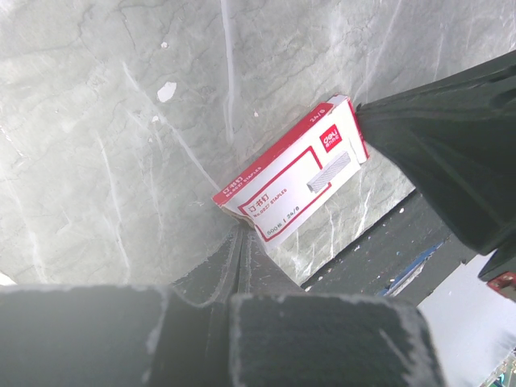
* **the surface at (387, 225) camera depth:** 20.9 cm
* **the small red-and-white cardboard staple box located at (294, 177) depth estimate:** 14.1 cm
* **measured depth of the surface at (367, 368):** 2.9 cm
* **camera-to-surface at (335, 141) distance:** 14.5 cm
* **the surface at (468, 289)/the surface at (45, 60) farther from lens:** the surface at (468, 289)
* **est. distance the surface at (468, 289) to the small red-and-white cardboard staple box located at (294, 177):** 28.5 cm
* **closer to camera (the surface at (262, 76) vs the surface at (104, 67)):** the surface at (104, 67)
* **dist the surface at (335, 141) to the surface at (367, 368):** 12.5 cm
